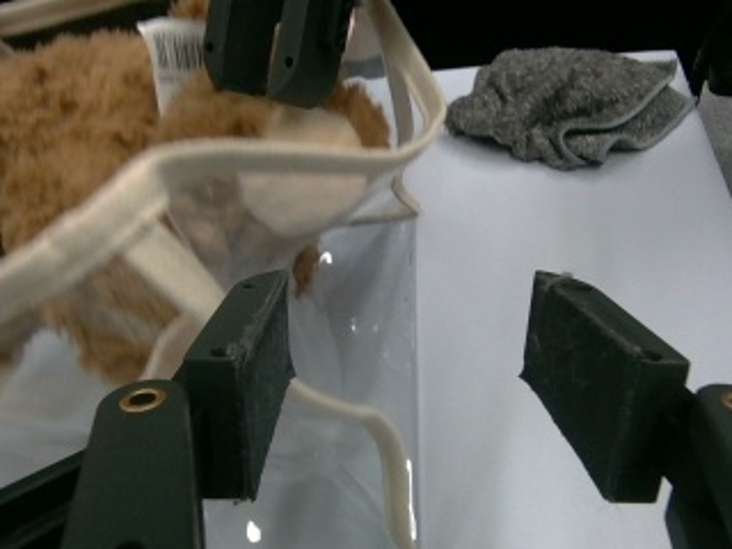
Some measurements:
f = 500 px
Depth of pixel (719, 191) from the viewer?
1. 83mm 2. 167mm 3. 335mm
-> 3
Say how much deeper pixel (570, 499) sits than pixel (46, 115).
1. 32mm 2. 53mm 3. 86mm
-> 2
In terms of distance to the camera, which is greater: pixel (529, 60) or pixel (81, 186)?
1. pixel (529, 60) 2. pixel (81, 186)
-> 1
i need the depth for pixel (550, 438)
1. 145mm 2. 247mm
-> 2
Estimate how far from the lens pixel (245, 396) is.
1. 71mm 2. 48mm 3. 32mm 4. 22mm
-> 1
how far apart pixel (719, 191) and pixel (550, 438)
1. 222mm 2. 401mm 3. 123mm
-> 1
